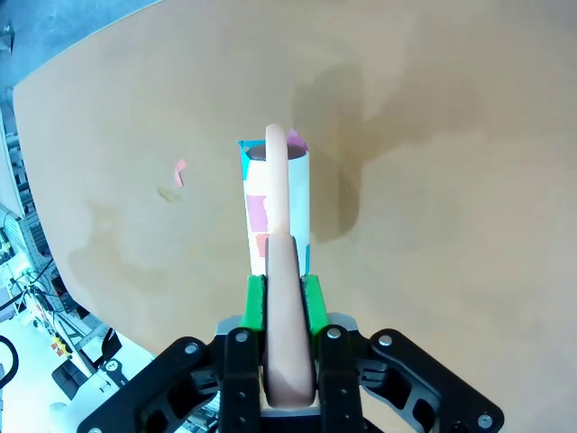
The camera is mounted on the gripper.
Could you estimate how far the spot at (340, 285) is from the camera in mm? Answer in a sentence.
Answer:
The camera sees the spot at (340, 285) at a depth of 305 millimeters.
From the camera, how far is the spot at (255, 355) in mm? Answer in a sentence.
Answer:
The estimated depth of the spot at (255, 355) from the camera is 105 millimeters.
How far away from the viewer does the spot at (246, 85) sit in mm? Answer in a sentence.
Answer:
The distance from the camera to the spot at (246, 85) is 268 millimeters.
